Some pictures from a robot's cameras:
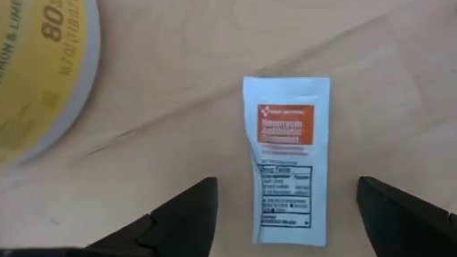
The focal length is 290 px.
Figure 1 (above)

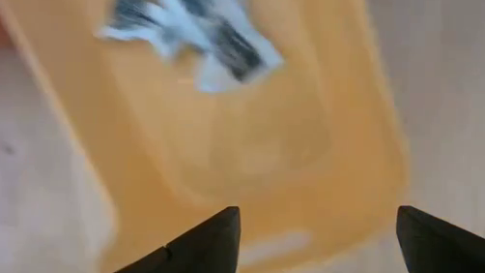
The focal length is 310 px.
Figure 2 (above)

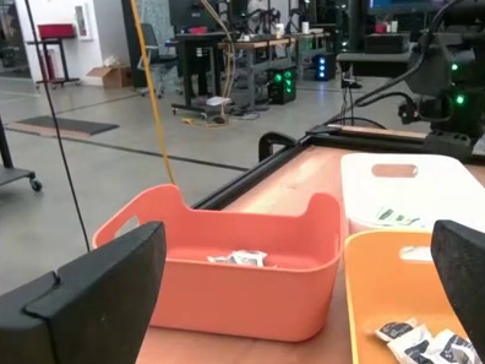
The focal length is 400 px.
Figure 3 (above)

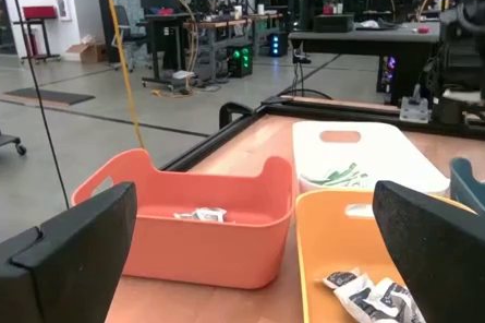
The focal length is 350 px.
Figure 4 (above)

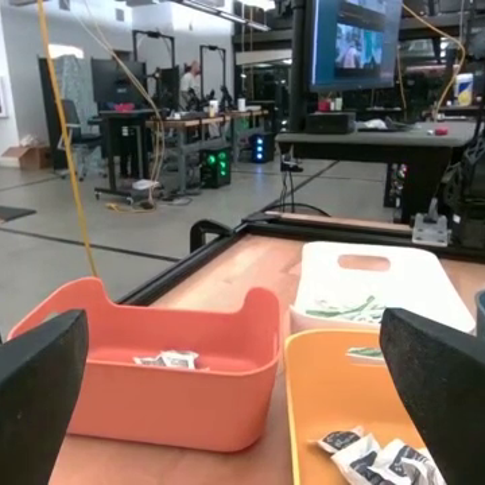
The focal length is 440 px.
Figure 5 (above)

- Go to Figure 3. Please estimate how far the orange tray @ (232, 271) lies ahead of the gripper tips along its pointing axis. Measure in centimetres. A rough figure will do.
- Around 14 cm.
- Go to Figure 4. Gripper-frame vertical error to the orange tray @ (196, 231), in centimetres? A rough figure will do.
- Down 12 cm.
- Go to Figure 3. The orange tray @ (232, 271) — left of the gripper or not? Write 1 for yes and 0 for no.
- 1
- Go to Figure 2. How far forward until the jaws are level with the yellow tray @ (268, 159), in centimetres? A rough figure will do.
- Around 9 cm.
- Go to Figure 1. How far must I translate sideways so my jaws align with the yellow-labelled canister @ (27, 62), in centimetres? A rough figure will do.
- Left 7 cm.
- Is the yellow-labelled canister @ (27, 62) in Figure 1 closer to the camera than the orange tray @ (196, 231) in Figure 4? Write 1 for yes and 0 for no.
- 1
